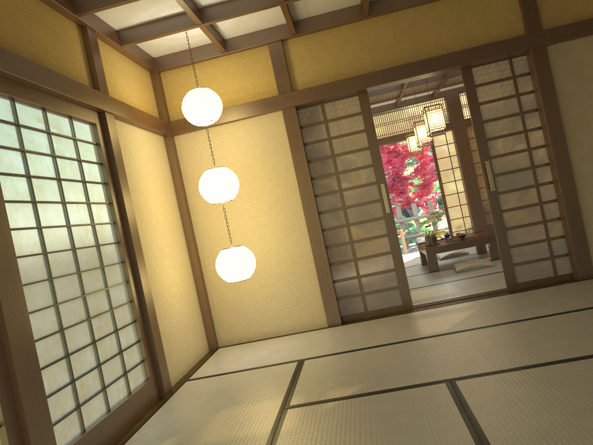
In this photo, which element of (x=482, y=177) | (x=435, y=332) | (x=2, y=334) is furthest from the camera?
(x=482, y=177)

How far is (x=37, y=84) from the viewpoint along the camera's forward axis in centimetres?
307

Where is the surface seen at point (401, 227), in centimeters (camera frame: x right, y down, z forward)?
(264, 12, 1298)

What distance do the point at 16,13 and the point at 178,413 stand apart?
2735mm

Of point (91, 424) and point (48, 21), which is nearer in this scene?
point (91, 424)

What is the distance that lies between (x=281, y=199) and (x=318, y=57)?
146cm

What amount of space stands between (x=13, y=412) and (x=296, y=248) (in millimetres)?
3154

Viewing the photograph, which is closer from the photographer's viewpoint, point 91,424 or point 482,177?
point 91,424

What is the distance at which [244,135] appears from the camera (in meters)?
5.22

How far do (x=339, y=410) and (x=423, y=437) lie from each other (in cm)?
64

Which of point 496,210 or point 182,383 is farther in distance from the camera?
point 496,210

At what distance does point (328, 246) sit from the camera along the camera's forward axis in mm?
5277

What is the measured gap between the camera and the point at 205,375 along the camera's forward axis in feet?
14.1

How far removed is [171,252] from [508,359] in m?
3.00

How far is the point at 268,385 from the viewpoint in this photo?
364 centimetres

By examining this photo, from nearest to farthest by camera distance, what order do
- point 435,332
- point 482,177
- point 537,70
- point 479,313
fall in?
point 435,332, point 479,313, point 537,70, point 482,177

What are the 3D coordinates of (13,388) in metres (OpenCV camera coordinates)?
(-1.33, 0.78, 2.42)

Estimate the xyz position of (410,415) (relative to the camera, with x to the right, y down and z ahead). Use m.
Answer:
(0.59, 0.99, 2.64)

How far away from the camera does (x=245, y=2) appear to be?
14.1 feet

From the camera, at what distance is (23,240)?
2.78 meters

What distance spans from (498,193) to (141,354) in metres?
3.61

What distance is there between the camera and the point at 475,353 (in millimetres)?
3390

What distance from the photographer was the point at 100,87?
3.93m
